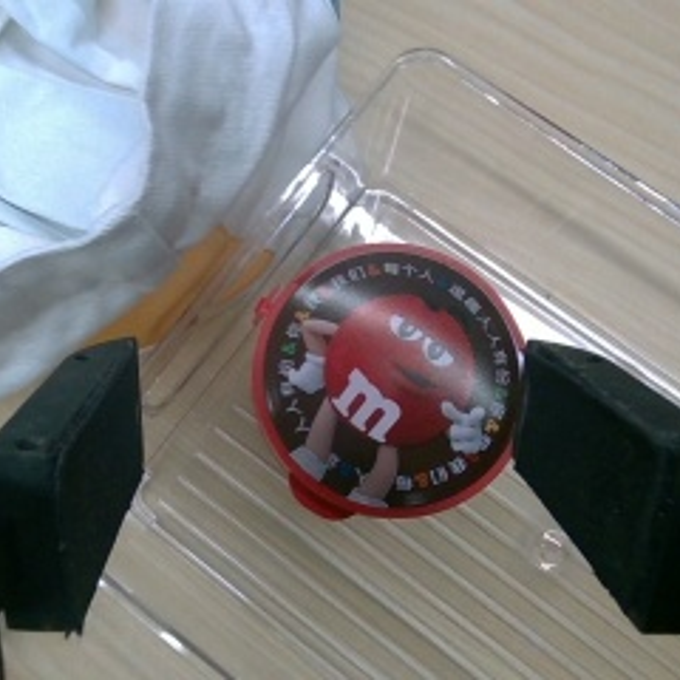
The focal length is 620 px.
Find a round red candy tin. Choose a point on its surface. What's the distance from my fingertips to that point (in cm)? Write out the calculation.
Where the fingertips would meet: pixel (325, 375), depth: about 11.2 cm
Round red candy tin: pixel (389, 344), depth: about 14.1 cm
Forward = object depth - fingertip depth = 14.1 - 11.2 = 2.9 cm
Right of the fingertips: about 1.7 cm
Down from the fingertips: about -0.5 cm
Straight-line distance = sqrt(forward^2 + right^2 + down^2) = sqrt(2.9^2 + 1.7^2 + (-0.5)^2) = 3.4 cm
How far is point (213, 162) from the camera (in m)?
0.140
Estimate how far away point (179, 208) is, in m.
0.127
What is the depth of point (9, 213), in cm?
22.3
